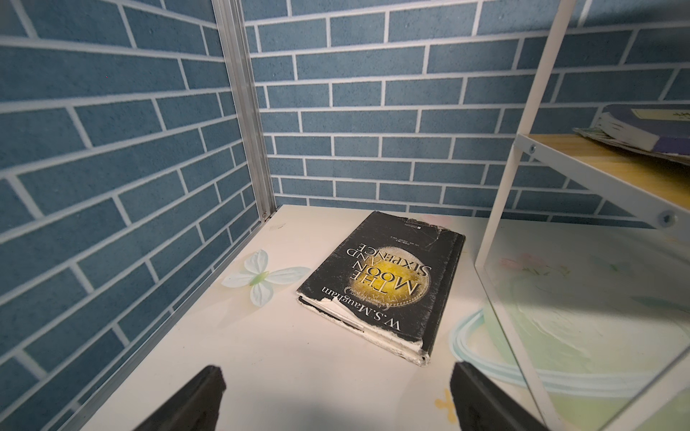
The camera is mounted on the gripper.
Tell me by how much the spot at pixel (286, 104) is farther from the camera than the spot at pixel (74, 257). 209 millimetres
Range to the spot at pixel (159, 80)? 309 millimetres
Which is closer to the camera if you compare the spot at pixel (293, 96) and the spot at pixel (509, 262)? the spot at pixel (509, 262)
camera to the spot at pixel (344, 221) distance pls 458 millimetres
